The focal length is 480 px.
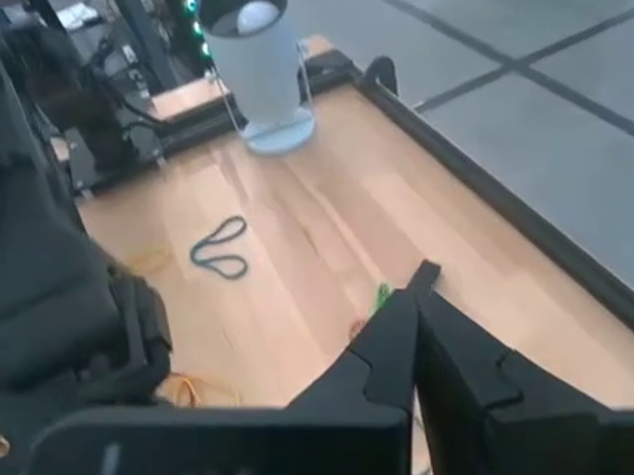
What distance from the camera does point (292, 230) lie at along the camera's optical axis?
56.3cm

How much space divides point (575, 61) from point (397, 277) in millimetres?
2250

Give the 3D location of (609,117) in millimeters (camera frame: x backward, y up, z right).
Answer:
(-1880, 497, 1213)

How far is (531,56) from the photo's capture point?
90.51 inches

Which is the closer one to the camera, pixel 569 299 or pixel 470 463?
pixel 470 463

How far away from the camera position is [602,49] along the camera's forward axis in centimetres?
222.8

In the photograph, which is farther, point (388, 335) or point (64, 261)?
point (64, 261)

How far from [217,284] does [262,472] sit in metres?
0.507

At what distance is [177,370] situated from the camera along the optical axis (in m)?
0.466

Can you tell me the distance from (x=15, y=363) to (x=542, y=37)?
2769mm

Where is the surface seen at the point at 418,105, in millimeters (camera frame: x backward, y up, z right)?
(-2205, 614, 477)

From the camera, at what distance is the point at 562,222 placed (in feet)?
5.140

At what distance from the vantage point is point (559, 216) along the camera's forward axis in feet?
5.212

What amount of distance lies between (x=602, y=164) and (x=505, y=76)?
2.412 ft

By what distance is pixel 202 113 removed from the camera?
0.737 m

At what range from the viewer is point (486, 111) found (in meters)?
2.064

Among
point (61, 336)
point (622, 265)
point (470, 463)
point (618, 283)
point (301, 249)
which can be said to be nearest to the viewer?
point (470, 463)

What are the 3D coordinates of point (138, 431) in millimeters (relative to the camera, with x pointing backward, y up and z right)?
(-35, -14, -12)

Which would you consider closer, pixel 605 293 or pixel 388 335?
pixel 388 335

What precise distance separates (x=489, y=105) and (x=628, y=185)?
2.340ft

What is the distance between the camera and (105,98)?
611mm

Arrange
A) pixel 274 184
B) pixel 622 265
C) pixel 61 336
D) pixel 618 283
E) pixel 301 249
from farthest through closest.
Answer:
pixel 622 265, pixel 274 184, pixel 301 249, pixel 618 283, pixel 61 336

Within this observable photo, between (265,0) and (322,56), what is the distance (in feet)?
0.758
